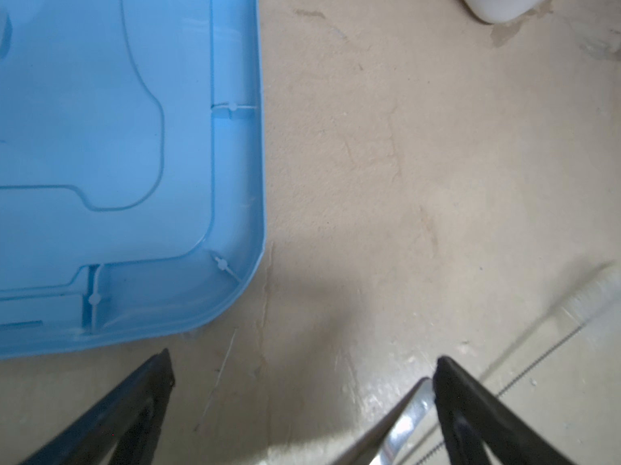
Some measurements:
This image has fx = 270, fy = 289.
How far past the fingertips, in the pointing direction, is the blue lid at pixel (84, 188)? The blue lid at pixel (84, 188) is 4.8 cm ahead.
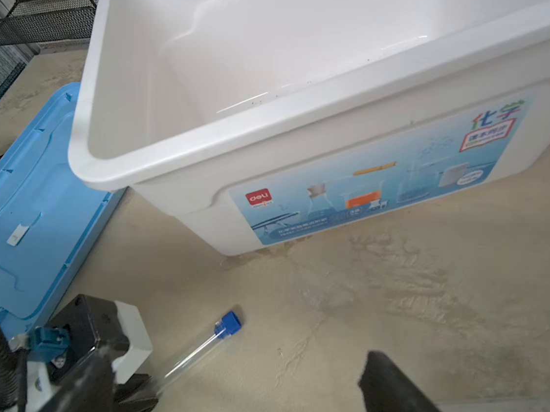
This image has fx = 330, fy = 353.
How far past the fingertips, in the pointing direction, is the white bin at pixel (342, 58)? The white bin at pixel (342, 58) is 33.5 cm ahead.
